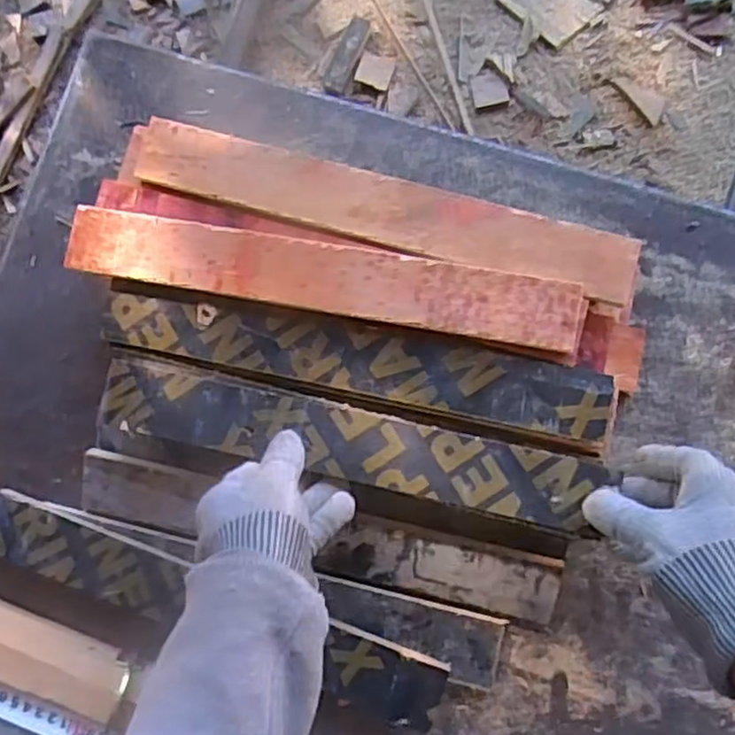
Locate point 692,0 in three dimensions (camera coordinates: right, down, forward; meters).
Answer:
(0.281, -0.318, 0.608)

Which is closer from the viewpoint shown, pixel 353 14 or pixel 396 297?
pixel 396 297

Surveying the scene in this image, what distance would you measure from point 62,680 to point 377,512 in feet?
0.84

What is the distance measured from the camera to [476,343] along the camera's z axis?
1.614 ft

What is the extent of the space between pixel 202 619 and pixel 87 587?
0.24 metres

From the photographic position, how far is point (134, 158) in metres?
0.54

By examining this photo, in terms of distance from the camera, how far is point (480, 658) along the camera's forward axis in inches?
20.52

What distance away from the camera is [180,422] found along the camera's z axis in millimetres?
509

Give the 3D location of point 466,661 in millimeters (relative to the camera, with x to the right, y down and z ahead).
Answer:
(73, 219, 522)

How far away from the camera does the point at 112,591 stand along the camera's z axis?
1.782 feet

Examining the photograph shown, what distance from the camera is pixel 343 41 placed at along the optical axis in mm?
645

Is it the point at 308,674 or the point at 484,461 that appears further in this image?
the point at 484,461

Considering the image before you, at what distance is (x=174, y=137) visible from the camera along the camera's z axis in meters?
0.53

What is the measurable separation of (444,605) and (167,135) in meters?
0.41

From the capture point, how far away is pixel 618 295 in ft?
1.61

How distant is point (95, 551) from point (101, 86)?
1.271ft

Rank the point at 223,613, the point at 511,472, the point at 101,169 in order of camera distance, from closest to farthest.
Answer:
the point at 223,613, the point at 511,472, the point at 101,169

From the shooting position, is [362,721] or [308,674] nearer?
[308,674]

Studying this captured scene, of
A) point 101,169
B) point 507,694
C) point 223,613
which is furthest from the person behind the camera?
point 101,169

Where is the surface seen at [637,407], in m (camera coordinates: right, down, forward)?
(0.208, 0.031, 0.542)

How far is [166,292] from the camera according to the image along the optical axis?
1.714 ft

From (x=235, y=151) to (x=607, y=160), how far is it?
1.057 ft

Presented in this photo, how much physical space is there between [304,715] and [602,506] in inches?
8.77
